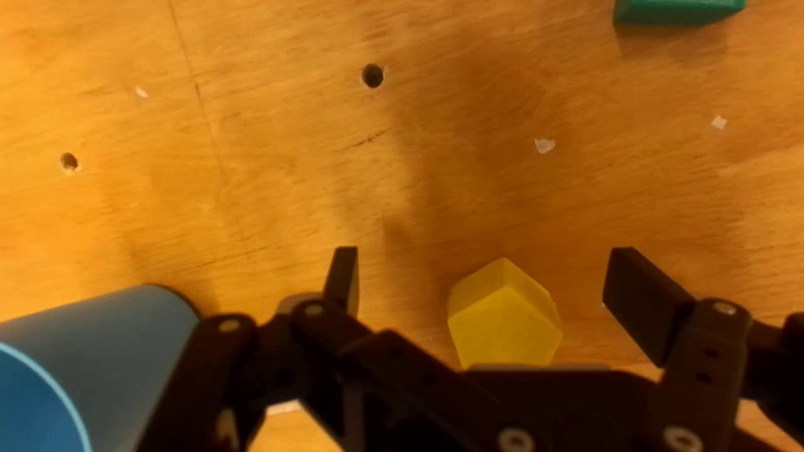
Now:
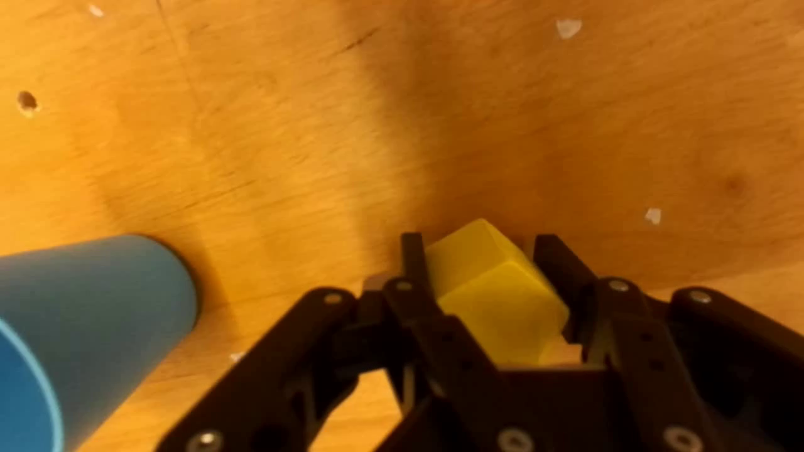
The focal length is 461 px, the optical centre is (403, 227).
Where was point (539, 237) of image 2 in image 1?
moved
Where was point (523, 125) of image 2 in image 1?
[503, 220]
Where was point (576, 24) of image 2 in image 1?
[551, 143]
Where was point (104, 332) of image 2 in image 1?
[131, 382]
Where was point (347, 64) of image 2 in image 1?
[357, 156]
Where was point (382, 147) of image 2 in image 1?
[382, 228]
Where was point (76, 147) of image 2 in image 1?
[109, 205]
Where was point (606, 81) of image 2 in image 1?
[573, 191]
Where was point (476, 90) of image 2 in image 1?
[465, 188]
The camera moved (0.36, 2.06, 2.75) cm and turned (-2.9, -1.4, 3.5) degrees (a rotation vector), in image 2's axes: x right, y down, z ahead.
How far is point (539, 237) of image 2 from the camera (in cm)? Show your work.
Match in image 1: it moved, so can't triangulate
Depth by eye ≈ 16.5 cm
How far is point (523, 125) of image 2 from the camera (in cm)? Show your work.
Match in image 1: (503, 220)
Lens distortion: small
Without the rotation = (503, 220) rotated by (2.9, 1.4, -3.5) degrees = (514, 190)
Parallax in y = 190 - 125 = 65 px
Pixels from centre = 190 - 227 = -37 px
Depth = (focal length · move down - pixels from centre · move ahead) / parallax = (461 · 2.06 - (-37) · 2.75) / 65 = (949.66 - (-101.75)) / 65 = 1051.41 / 65 = 16.2 cm
